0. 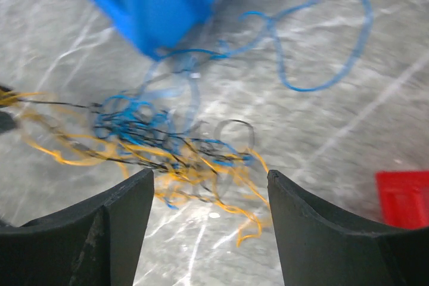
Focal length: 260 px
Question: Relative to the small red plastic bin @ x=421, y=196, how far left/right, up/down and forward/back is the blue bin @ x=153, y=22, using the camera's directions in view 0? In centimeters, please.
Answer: 22.2 centimetres left / 14.2 centimetres up / 0.4 centimetres back

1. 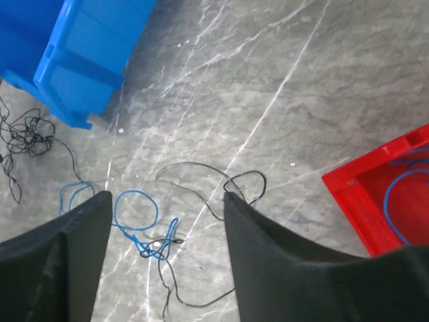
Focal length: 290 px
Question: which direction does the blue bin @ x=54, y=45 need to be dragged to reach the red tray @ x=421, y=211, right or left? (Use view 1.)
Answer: Right

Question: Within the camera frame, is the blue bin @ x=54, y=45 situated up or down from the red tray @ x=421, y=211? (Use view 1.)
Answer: Up

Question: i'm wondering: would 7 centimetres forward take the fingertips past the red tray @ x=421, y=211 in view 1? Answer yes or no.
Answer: Yes

